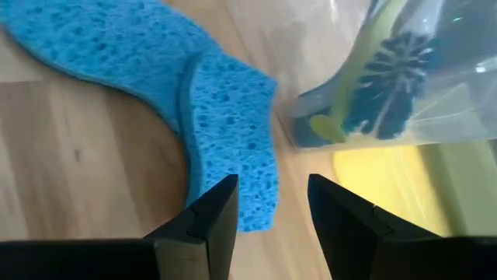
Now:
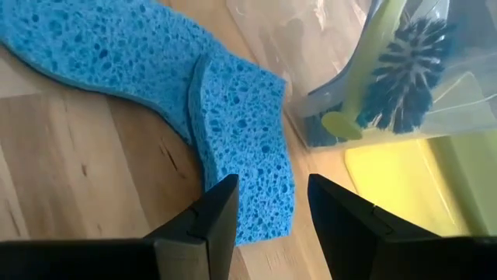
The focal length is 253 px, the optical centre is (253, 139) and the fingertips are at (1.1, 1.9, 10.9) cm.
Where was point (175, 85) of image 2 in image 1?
[168, 80]
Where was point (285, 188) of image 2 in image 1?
[269, 185]
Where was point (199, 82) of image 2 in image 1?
[190, 79]
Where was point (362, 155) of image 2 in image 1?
[349, 158]
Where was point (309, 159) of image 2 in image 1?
[296, 158]
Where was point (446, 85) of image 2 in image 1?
[438, 94]
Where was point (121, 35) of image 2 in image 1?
[119, 30]
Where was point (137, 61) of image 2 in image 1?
[134, 55]
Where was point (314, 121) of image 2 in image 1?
[302, 122]
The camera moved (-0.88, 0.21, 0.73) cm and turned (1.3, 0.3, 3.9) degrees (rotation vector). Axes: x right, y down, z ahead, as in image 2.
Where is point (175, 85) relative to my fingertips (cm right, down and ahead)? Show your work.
Match in image 1: (168, 80)
Lens distortion: small
With the camera's turn undone = (168, 80) rotated by (-1.3, -0.3, -3.9) degrees = (163, 92)
Shift in x = 163 - 175 = -12 px
Pixels from centre = 163 - 253 = -90 px
Depth = (focal length · move right - pixels from centre · move ahead) / shift = (253 · (-0.88) - (-90) · 0.73) / (-12) = (-222.64 - (-65.7)) / (-12) = -156.94 / (-12) = 13.1 cm
Right of the camera = (x - centre x) · depth / focal length = (175 - 253) · 13.1 / 253 = -4.0 cm
Down from the camera = (y - centre y) · depth / focal length = (85 - 139) · 13.1 / 253 = -2.8 cm
From the fingertips = (right, down, depth) - fingertips = (-4.0, -2.8, 13.1) - (1.1, 1.9, 10.9) = (-5.1, -4.7, 2.2) cm
Between the fingers? no
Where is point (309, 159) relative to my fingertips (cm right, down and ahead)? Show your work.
Match in image 1: (296, 158)
Lens distortion: small
With the camera's turn undone = (296, 158) rotated by (-1.3, -0.3, -3.9) degrees = (296, 161)
Shift in x = 296 - 309 = -13 px
Pixels from centre = 296 - 253 = 43 px
Depth = (focal length · move right - pixels from centre · move ahead) / shift = (253 · (-0.88) - 43 · 0.73) / (-13) = (-222.64 - 31.39) / (-13) = -254.03 / (-13) = 19.5 cm
Right of the camera = (x - centre x) · depth / focal length = (309 - 253) · 19.5 / 253 = 4.3 cm
Down from the camera = (y - centre y) · depth / focal length = (159 - 139) · 19.5 / 253 = 1.5 cm
From the fingertips = (right, down, depth) - fingertips = (4.3, 1.5, 19.5) - (1.1, 1.9, 10.9) = (3.2, -0.4, 8.6) cm
Between the fingers? no
